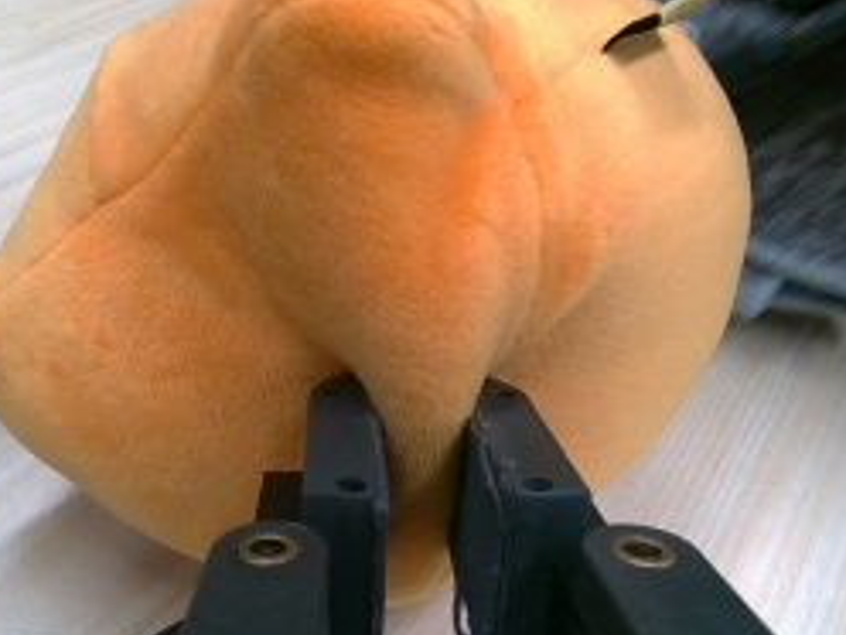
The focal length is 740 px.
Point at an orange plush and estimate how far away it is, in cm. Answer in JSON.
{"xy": [376, 209], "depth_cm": 9.0}
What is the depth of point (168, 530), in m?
0.120
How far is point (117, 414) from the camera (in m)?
0.110
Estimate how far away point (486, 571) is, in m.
0.081
